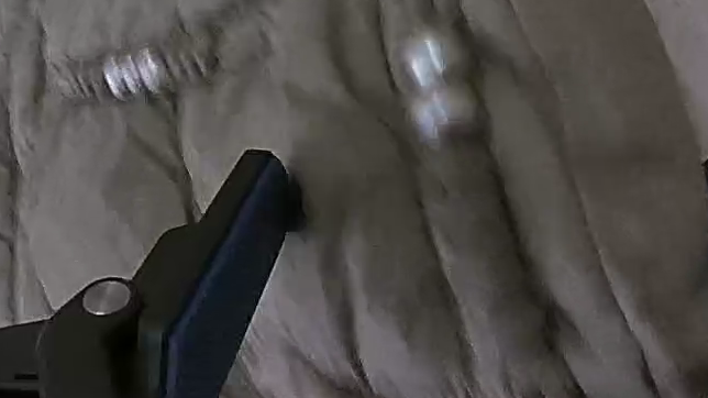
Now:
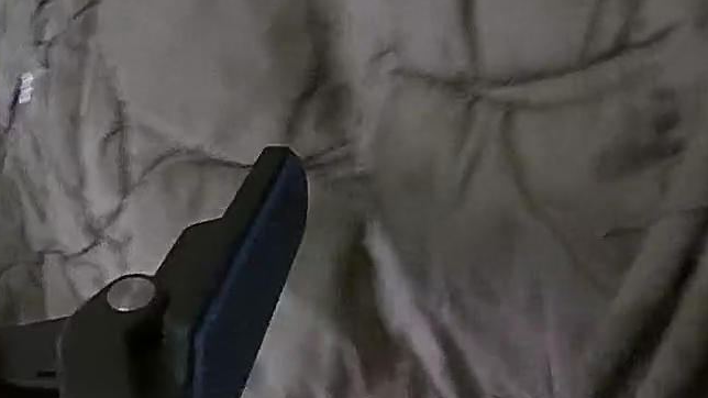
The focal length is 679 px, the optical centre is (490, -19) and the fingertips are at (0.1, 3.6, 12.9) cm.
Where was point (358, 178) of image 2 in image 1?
out of view
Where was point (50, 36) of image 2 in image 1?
out of view
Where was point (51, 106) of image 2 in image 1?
out of view
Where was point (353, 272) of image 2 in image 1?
out of view
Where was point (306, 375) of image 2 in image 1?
out of view
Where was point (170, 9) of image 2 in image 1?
[85, 248]
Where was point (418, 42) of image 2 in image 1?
[312, 350]
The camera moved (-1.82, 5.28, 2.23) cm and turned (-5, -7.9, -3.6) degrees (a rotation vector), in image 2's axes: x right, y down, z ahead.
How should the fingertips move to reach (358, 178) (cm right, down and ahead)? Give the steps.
Same point in image 1: out of view, so can't triangulate
Depth ~ 13.0 cm
Right of the camera = (x - centre x) * depth / focal length = (358 - 490) * 13.0 / 679 = -2.5 cm
Down from the camera = (y - centre y) * depth / focal length = (178 - (-19)) * 13.0 / 679 = 3.8 cm
From the fingertips = (right, down, depth) - fingertips = (-2.5, 3.8, 13.0) - (0.1, 3.6, 12.9) = (-2.6, 0.2, 0.1) cm
Would closing now pinch that exact spot? maybe
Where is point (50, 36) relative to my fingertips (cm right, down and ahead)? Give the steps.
Same point in image 1: out of view, so can't triangulate
Depth ~ 26.5 cm
Right of the camera ~ -20.3 cm
Down from the camera ~ 2.6 cm
From the fingertips = (right, down, depth) - fingertips = (-20.3, 2.6, 26.5) - (0.1, 3.6, 12.9) = (-20.4, -1.0, 13.6) cm
Would closing now pinch that exact spot? no
